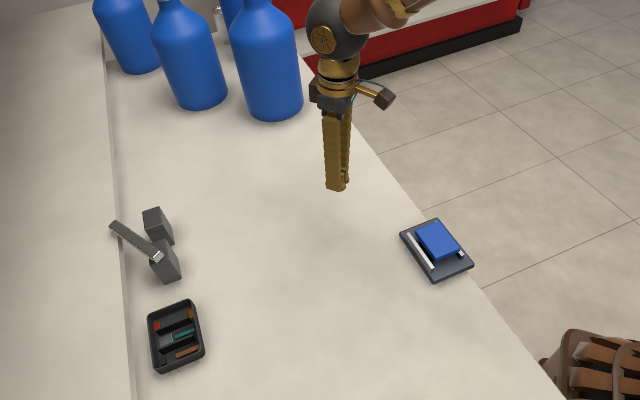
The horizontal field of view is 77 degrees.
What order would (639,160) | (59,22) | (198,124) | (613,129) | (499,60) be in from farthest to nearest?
(499,60)
(613,129)
(639,160)
(59,22)
(198,124)

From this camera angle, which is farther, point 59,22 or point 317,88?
point 59,22

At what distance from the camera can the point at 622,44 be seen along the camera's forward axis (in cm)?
270.4

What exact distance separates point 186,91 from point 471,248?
4.305ft

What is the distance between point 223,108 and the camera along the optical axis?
1285 millimetres

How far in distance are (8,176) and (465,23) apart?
8.817 ft

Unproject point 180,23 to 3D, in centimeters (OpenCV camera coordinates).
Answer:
(-38.0, -48.1, 110.7)

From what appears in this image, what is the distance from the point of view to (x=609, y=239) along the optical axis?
174.0 cm

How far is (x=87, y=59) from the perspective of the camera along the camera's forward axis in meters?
1.433

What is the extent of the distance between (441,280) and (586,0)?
3.415 m

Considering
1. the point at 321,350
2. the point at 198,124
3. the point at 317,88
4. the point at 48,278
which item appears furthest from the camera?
the point at 198,124

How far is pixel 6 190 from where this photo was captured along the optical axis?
3.331ft

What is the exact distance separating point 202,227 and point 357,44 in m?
0.592

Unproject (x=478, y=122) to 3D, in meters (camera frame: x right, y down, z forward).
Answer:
(0.904, -0.442, 2.316)

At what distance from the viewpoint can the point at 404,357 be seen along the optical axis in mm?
729

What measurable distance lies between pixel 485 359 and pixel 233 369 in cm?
45.1

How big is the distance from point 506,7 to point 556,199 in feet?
5.151

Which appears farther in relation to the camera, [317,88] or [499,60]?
[499,60]

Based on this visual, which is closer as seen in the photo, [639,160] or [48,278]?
[48,278]

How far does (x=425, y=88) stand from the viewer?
2576mm

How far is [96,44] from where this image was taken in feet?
4.935

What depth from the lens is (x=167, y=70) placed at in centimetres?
118.9

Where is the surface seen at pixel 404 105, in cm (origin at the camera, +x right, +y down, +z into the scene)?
(51.6, -57.7, 248.0)
